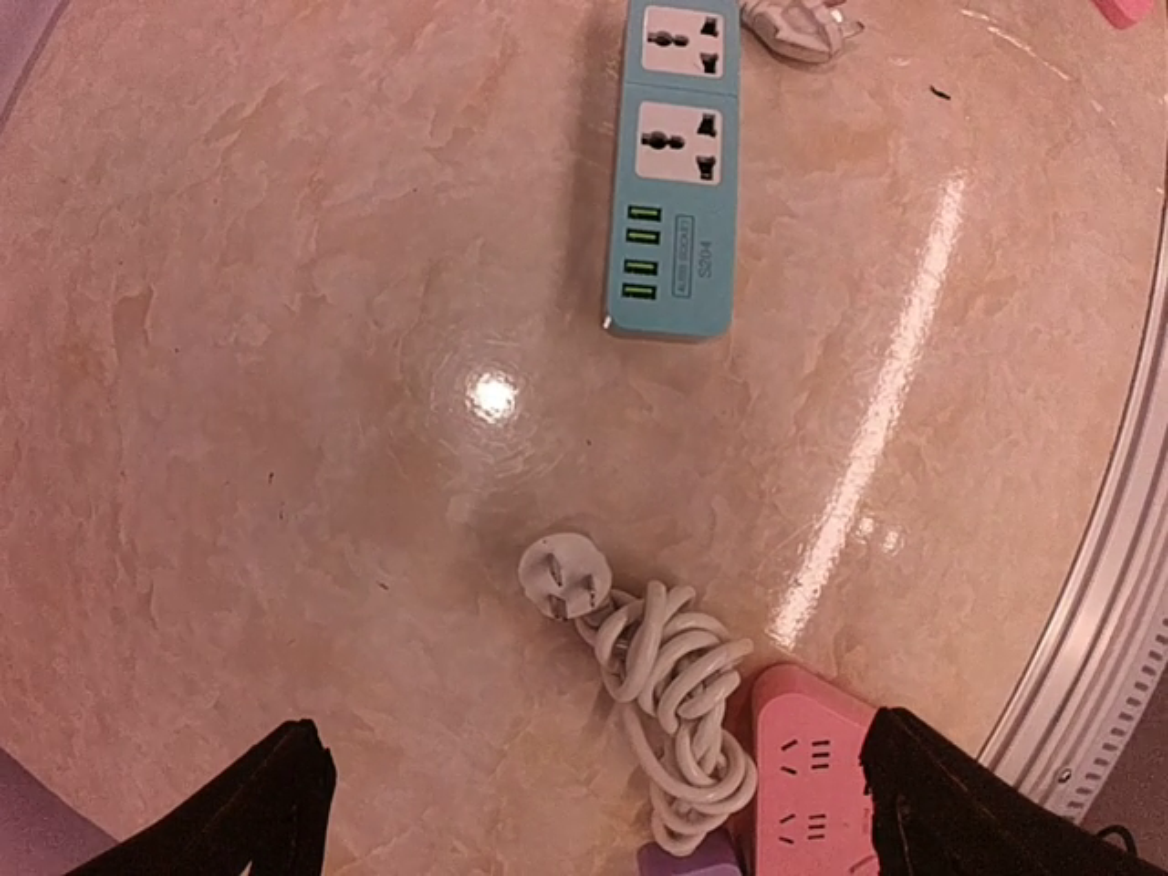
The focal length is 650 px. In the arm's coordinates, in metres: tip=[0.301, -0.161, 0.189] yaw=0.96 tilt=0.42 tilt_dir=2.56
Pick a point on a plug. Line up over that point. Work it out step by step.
Plug: pixel (566, 575)
Spot straight below the gripper: (597, 565)
Gap right in the picture ~ -0.011 m
Gap up in the picture ~ -0.003 m
Picture right, in the arm's axes = (cos(yaw), sin(yaw)) = (cos(0.96), sin(0.96)) = (0.574, 0.819)
Picture up, in the arm's axes = (-sin(yaw), cos(yaw)) = (-0.819, 0.574)
Move = gap right * picture right + gap up * picture up = -0.011 * (0.574, 0.819) + (-0.003) * (-0.819, 0.574) = (-0.004, -0.011) m
New position = tip + move = (0.301, -0.161) + (-0.004, -0.011) = (0.297, -0.172) m
Length of the move = sqrt((-0.004)**2 + (-0.011)**2) = 0.012 m
Lined up before the move (within 0.02 m)? 0.012 < 0.02, so yes
